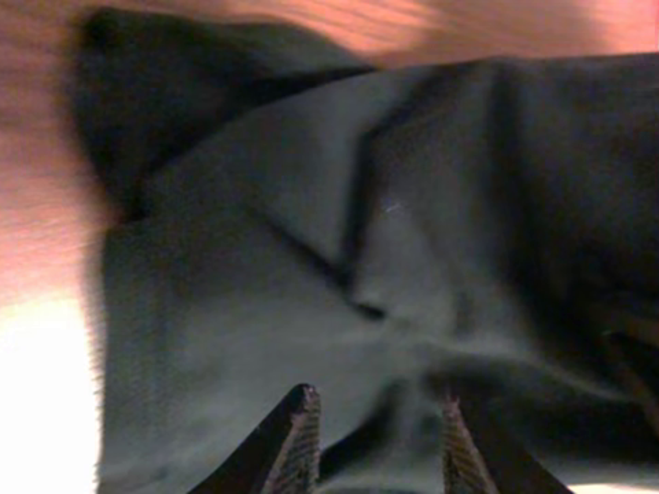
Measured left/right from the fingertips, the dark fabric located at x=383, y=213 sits 0.5 centimeters right.
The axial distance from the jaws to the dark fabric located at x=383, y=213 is 11.4 centimeters.
